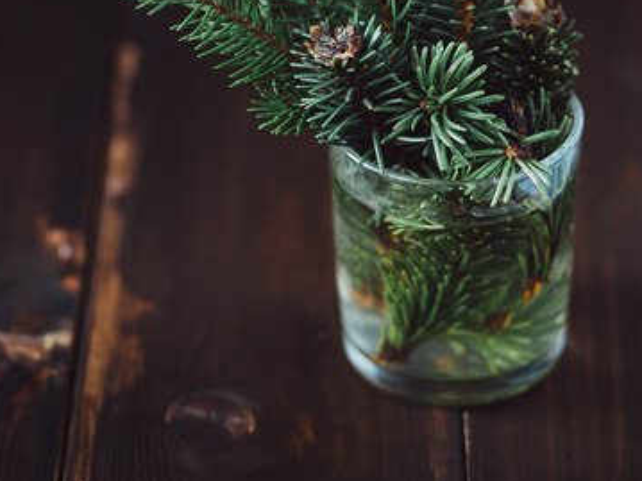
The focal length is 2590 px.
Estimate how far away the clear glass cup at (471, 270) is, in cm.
73.8
